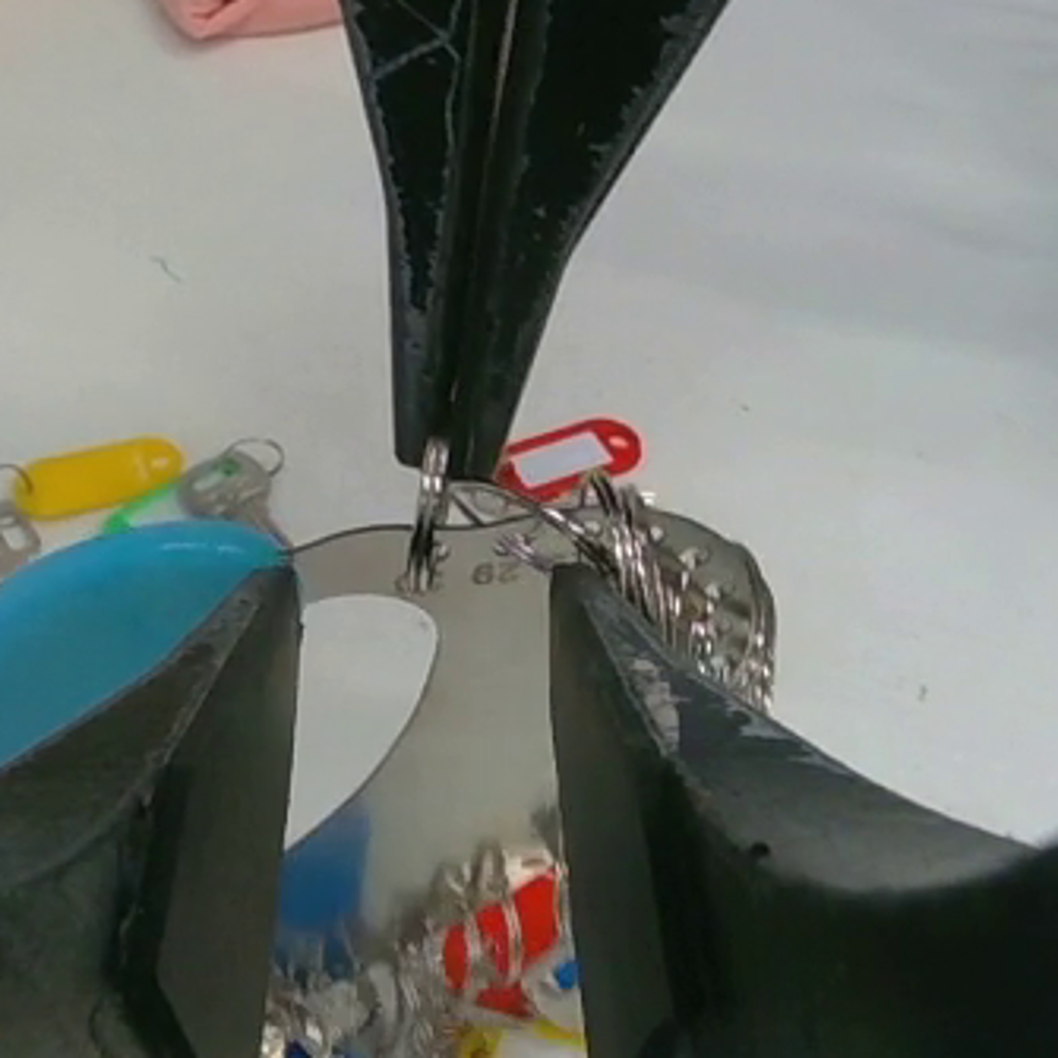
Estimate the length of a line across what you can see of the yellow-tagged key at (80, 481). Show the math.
Actual size ≈ 4.9 cm
Edge pixels: (12, 497), (182, 459)
Apparent size = √((182 − 12)² + (497 − 459)²) = 174 px
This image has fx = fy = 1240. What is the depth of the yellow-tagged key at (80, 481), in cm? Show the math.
Depth = focal length × actual size ÷ apparent size = 1240 × 4.9 ÷ 174 = 34.9 cm
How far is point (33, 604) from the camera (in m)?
0.138
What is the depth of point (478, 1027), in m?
0.253
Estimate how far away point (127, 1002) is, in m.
0.065
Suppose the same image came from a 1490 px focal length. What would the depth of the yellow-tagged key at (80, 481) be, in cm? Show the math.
Depth = focal length × actual size ÷ apparent size = 1490 × 4.9 ÷ 174 = 42.0 cm
